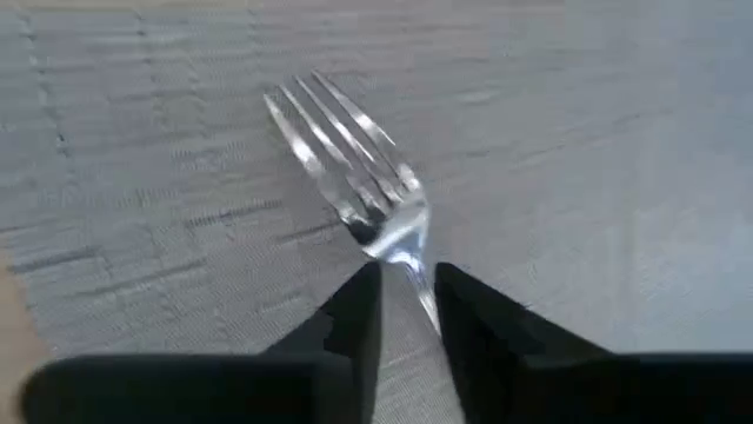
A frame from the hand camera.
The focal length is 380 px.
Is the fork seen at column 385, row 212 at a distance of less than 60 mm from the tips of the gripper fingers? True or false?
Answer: True.
